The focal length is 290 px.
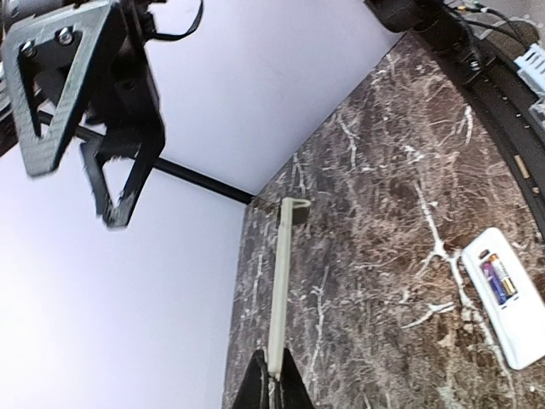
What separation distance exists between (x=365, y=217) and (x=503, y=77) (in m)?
0.283

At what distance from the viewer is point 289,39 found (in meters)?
0.583

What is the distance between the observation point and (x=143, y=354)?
61.2cm

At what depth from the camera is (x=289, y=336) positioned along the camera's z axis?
1.580 ft

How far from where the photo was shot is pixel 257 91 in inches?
27.74

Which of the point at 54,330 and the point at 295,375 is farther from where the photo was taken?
the point at 54,330

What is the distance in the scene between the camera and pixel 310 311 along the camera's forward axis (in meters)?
0.458

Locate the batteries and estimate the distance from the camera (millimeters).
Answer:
(497,278), 197 millimeters

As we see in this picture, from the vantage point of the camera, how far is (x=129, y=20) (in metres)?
0.105

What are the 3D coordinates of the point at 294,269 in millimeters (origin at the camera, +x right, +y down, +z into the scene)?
(56, 124, 554)

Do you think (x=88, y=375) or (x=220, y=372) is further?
(x=220, y=372)

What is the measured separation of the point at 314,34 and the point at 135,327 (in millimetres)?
811

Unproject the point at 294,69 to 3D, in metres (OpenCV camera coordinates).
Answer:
(0.069, -0.324, 0.643)

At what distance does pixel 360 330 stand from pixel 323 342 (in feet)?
0.257

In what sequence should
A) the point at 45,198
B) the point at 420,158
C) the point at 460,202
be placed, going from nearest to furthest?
1. the point at 460,202
2. the point at 420,158
3. the point at 45,198

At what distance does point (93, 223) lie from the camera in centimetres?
71.5

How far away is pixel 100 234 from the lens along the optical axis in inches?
28.03

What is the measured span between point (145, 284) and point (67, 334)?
250 mm
